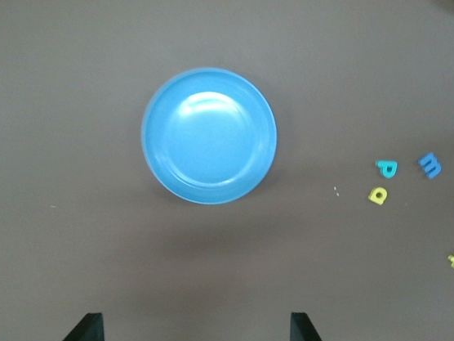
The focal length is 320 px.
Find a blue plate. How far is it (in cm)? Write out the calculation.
Location: (208, 134)
Edge pixels: (141, 136), (277, 136)
Apparent size = 277 - 141 = 136 px
Real size: about 19.9 cm
Distance = focal length * real size / apparent size = 320 * 19.9 / 136 = 46.8 cm
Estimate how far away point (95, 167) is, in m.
0.500
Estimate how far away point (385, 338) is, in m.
0.588
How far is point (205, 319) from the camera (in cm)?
57.2
